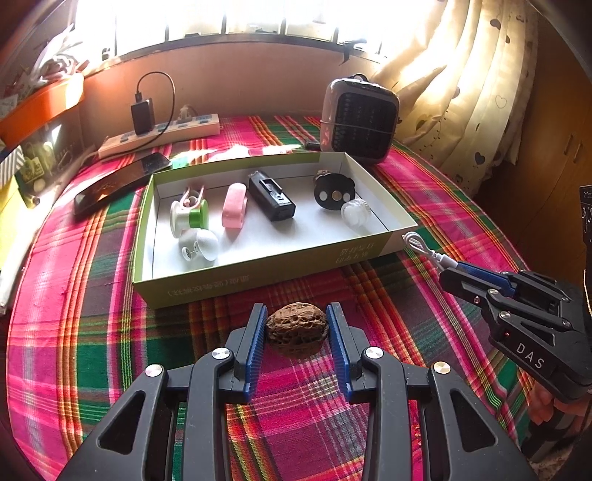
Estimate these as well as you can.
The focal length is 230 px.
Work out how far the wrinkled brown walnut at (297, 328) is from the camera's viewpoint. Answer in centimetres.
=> 10.1 cm.
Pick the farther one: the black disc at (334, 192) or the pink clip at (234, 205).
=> The black disc.
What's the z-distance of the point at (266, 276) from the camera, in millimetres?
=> 163 mm.
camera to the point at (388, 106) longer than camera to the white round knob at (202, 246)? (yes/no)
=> Yes.
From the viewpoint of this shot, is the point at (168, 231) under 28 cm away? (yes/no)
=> Yes.
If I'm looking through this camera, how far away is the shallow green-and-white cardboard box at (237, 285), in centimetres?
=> 15.8 cm.
